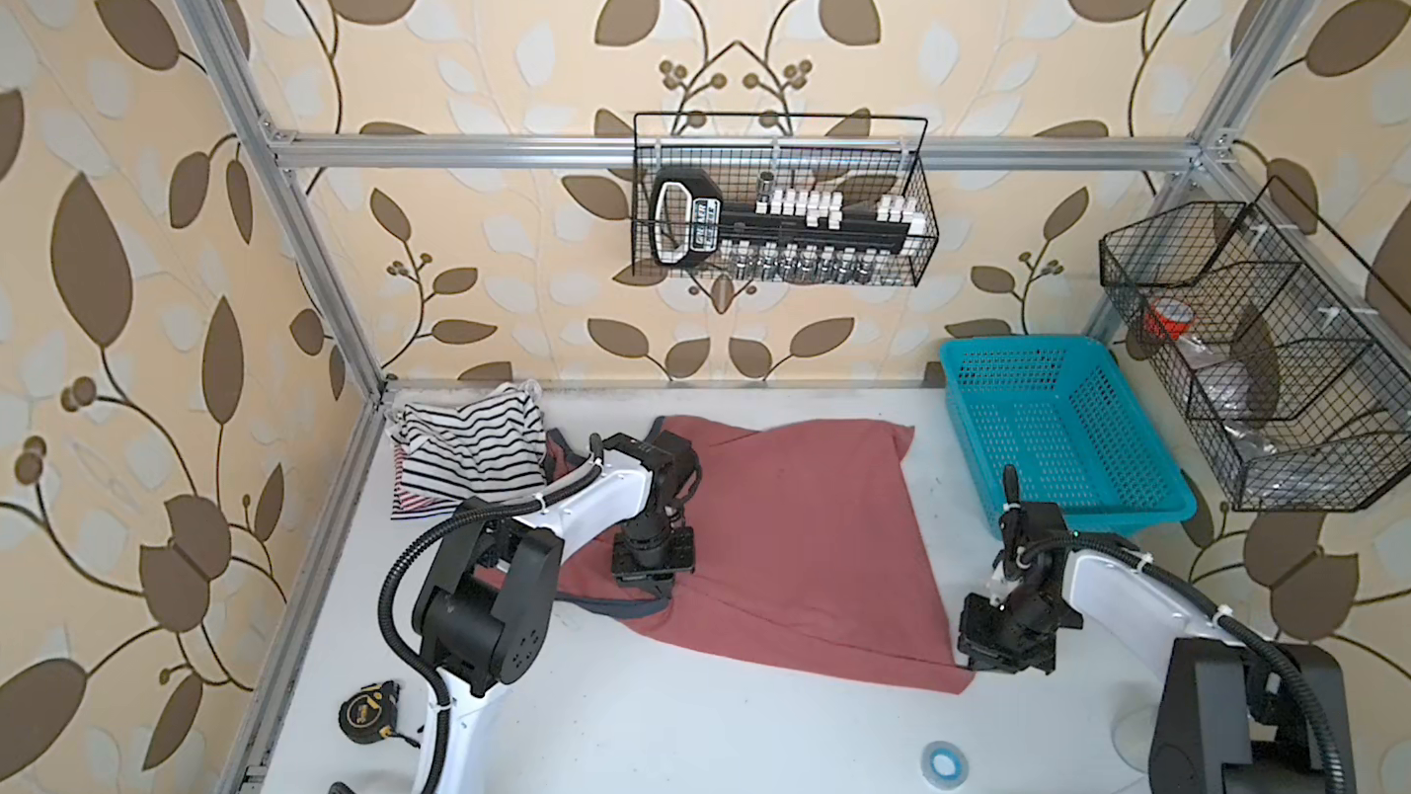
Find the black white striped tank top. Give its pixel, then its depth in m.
(458, 454), 1.050 m
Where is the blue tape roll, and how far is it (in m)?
(945, 767), 0.842 m
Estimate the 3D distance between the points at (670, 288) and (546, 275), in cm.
19.0
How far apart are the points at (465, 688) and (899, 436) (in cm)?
79.9
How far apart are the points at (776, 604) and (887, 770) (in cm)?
23.2
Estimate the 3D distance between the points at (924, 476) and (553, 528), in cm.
71.3
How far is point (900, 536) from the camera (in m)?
1.037
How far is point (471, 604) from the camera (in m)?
0.569
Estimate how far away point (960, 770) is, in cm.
83.9
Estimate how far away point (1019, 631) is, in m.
0.766
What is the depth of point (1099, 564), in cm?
62.3
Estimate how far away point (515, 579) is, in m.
0.557
